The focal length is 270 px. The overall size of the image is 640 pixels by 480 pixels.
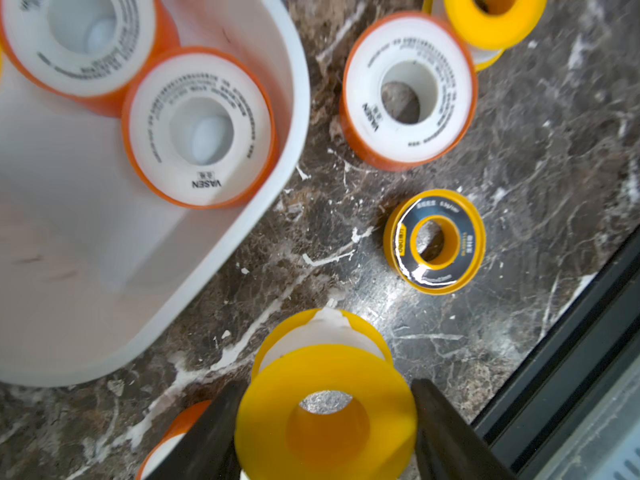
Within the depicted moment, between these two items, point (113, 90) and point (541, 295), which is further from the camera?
point (541, 295)

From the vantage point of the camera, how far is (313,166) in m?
0.163

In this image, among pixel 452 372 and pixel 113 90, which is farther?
pixel 452 372

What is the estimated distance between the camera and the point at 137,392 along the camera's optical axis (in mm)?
168

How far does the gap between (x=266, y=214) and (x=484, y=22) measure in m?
0.152

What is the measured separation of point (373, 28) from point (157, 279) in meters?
0.174

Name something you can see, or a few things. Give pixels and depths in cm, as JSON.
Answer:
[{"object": "plain yellow spool", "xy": [321, 387], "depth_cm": 8.3}]

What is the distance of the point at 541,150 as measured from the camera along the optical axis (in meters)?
0.169

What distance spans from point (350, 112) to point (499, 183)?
4.24 inches

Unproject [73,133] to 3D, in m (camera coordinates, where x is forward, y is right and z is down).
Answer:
(0.152, -0.135, -0.055)

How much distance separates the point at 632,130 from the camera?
0.561 ft

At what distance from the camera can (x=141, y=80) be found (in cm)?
12.9

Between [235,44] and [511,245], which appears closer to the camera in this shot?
[235,44]

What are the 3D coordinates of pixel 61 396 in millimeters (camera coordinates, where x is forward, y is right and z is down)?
(166, -154, 88)

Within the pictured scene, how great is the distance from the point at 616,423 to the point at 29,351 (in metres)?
0.331

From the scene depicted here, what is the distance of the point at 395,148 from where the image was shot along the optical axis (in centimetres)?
14.1

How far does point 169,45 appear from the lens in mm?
137

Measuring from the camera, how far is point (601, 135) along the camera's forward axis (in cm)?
17.0
